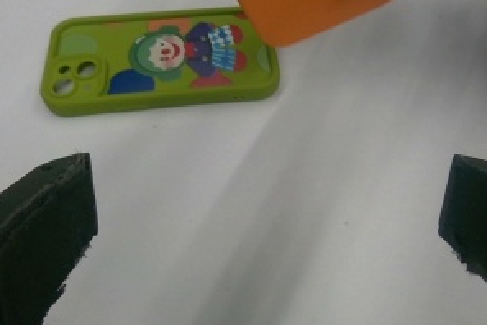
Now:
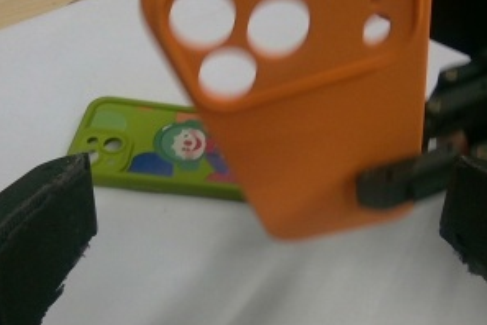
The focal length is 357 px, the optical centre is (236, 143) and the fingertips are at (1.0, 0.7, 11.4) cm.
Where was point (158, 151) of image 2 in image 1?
[135, 67]
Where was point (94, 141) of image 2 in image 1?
[66, 70]
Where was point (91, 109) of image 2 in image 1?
[55, 35]
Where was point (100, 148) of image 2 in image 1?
[74, 76]
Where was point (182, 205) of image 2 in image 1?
[173, 118]
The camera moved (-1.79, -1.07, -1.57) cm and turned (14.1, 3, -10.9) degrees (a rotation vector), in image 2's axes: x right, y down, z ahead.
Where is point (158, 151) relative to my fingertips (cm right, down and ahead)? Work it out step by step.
Match in image 1: (135, 67)
Lens distortion: small
With the camera's turn undone = (135, 67) rotated by (-14.1, -3, 10.9) degrees = (125, 136)
Disparity in x = 125 - 158 = -33 px
Pixels from centre = 125 - 236 = -111 px
Depth = (focal length * move right - pixels from centre * move ahead) / disparity = (357 * (-1.79) - (-111) * (-1.57)) / (-33) = (-639.03 - 174.27) / (-33) = -813.3 / (-33) = 24.6 cm
Right of the camera = (x - centre x) * depth / focal length = (158 - 236) * 24.6 / 357 = -5.4 cm
Down from the camera = (y - centre y) * depth / focal length = (151 - 143) * 24.6 / 357 = 0.6 cm
Offset = (right, down, depth) - fingertips = (-5.4, 0.6, 24.6) - (1.0, 0.7, 11.4) = (-6.4, -0.1, 13.2) cm
Between the fingers? no
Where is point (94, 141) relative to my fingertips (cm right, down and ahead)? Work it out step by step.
Match in image 1: (66, 70)
Lens distortion: small
With the camera's turn undone = (66, 70) rotated by (-14.1, -3, 10.9) degrees = (57, 125)
Disparity in x = 57 - 94 = -37 px
Pixels from centre = 57 - 236 = -179 px
Depth = (focal length * move right - pixels from centre * move ahead) / disparity = (357 * (-1.79) - (-179) * (-1.57)) / (-37) = (-639.03 - 281.03) / (-37) = -920.06 / (-37) = 24.9 cm
Right of the camera = (x - centre x) * depth / focal length = (94 - 236) * 24.9 / 357 = -9.9 cm
Down from the camera = (y - centre y) * depth / focal length = (141 - 143) * 24.9 / 357 = -0.1 cm
Offset = (right, down, depth) - fingertips = (-9.9, -0.1, 24.9) - (1.0, 0.7, 11.4) = (-10.9, -0.8, 13.5) cm
Between the fingers? no
